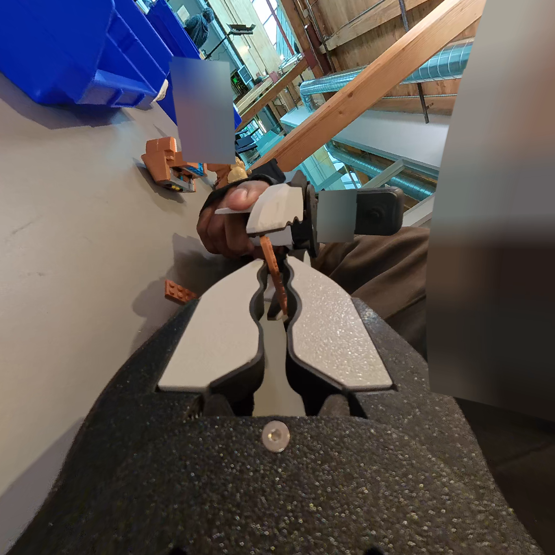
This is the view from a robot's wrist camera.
In this image, the depth of pixel x=152, y=110 is roughly 46cm.
Between pixel x=86, y=59 and pixel x=336, y=46, the object deeper in the scene is pixel x=336, y=46.
The Euclidean distance from pixel x=347, y=358 to pixel x=86, y=59 measures 27cm.
Out of pixel x=347, y=358 and pixel x=31, y=5, the one further from the camera is pixel x=31, y=5.
The estimated depth of pixel x=128, y=233 from the camera is 19cm.
In camera coordinates, pixel x=174, y=237 has a depth of 25cm.
